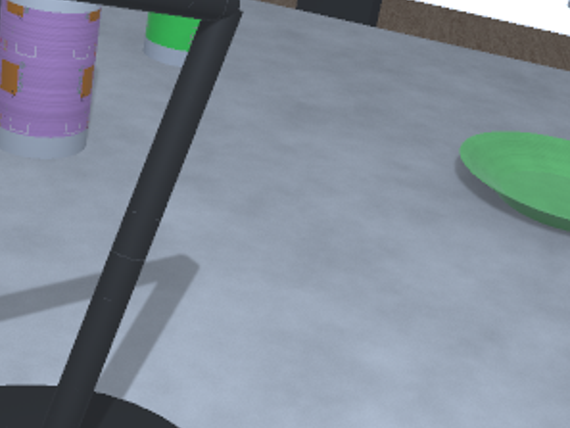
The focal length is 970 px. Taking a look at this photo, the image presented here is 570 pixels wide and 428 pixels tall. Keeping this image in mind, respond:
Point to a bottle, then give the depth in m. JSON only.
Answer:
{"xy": [47, 47], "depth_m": 0.616}

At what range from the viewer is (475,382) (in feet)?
1.62

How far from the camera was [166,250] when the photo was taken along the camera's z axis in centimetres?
56.8

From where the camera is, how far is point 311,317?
1.728 feet

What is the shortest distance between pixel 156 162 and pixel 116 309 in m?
0.05

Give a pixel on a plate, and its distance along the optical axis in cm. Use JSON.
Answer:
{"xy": [563, 181], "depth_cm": 76.1}

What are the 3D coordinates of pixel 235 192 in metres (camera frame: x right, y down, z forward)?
(-0.033, -0.014, 0.651)

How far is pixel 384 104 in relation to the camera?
87.0cm

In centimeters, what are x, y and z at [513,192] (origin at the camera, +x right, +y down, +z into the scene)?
(17.2, -1.5, 72.1)

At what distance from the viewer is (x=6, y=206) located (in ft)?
1.92

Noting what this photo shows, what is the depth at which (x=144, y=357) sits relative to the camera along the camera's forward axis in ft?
1.55

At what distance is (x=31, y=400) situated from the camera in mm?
407

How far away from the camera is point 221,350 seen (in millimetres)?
488
